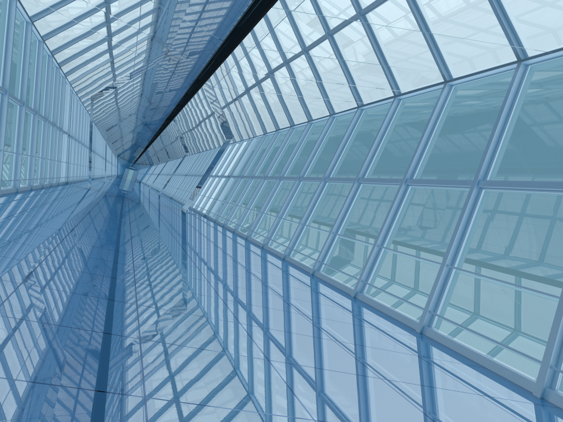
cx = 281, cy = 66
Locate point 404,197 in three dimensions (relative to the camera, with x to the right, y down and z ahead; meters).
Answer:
(2.35, 2.52, 8.92)

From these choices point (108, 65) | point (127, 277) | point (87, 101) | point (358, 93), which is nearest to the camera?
point (127, 277)

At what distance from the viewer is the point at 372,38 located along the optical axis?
23.5 feet

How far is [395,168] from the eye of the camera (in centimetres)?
3853

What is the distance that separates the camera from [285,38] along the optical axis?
7.35 meters

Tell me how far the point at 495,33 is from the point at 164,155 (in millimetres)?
50374

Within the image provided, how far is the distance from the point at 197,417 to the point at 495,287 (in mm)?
48316

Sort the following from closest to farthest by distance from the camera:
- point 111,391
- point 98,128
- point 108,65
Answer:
point 111,391, point 108,65, point 98,128

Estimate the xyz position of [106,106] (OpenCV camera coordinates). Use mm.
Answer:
(-9018, 2083, 24046)

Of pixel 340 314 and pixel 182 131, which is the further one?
pixel 182 131

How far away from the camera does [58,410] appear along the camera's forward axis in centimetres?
217

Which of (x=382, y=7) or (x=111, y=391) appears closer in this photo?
(x=111, y=391)

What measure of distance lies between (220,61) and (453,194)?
38487 millimetres

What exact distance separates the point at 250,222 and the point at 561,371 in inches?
1077

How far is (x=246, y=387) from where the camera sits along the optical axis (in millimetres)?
2996

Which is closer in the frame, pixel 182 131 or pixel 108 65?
pixel 108 65

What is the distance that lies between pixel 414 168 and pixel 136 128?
72.4ft

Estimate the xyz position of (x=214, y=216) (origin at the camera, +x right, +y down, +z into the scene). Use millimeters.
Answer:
(-5187, 11711, 36142)

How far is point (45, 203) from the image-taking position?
11055mm

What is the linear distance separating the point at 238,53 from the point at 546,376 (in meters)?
6.04

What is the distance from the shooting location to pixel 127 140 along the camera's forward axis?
41.2 metres

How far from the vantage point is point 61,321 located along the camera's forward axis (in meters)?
3.37

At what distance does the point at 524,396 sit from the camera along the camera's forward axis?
174 inches
